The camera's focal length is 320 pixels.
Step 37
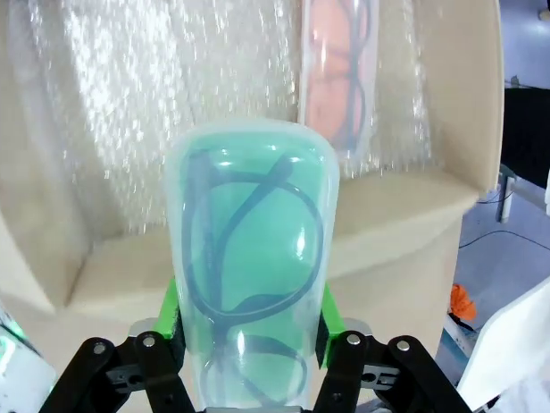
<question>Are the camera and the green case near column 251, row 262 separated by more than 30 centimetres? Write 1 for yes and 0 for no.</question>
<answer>0</answer>
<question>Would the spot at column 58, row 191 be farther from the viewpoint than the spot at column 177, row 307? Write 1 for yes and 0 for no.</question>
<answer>1</answer>
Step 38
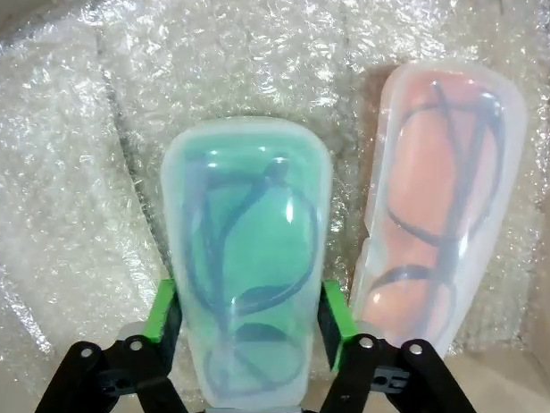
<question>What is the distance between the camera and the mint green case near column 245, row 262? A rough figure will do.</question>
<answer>approx. 11 centimetres</answer>
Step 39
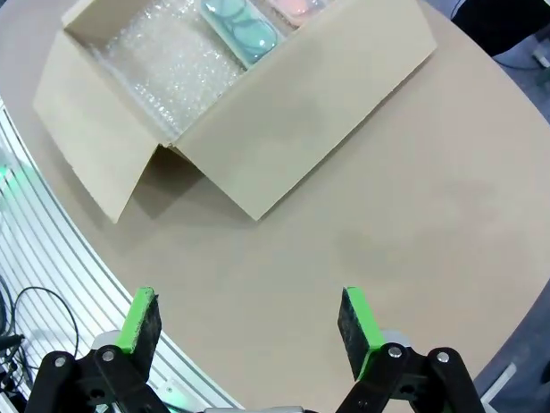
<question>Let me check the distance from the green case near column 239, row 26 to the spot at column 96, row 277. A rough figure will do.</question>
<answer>approx. 50 centimetres</answer>
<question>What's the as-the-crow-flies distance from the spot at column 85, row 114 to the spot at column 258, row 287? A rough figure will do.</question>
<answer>approx. 28 centimetres</answer>
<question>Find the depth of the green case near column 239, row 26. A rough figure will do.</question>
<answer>approx. 36 centimetres</answer>
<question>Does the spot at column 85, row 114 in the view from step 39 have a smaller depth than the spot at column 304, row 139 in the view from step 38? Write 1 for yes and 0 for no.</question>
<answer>0</answer>
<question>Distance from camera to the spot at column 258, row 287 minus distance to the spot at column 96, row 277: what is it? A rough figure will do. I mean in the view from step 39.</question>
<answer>approx. -17 centimetres</answer>
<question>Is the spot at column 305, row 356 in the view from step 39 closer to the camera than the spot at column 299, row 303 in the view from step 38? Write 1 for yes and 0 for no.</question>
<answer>0</answer>
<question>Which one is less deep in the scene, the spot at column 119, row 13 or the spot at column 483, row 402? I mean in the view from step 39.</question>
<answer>the spot at column 119, row 13</answer>
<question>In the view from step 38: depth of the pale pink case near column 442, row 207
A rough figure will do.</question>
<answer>approx. 12 centimetres</answer>
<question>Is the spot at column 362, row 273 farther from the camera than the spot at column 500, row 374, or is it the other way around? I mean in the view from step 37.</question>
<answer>the spot at column 500, row 374</answer>
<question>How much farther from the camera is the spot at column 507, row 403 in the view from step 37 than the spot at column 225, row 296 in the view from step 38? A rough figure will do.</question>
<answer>90 centimetres</answer>
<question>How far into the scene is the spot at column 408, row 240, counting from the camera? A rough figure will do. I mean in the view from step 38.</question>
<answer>approx. 13 centimetres</answer>
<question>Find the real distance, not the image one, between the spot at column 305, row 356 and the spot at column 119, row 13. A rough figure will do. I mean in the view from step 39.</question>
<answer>approx. 52 centimetres</answer>
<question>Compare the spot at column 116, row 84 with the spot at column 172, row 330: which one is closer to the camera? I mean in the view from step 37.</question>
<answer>the spot at column 172, row 330</answer>
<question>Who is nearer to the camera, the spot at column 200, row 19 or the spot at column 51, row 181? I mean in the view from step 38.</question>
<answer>the spot at column 200, row 19</answer>
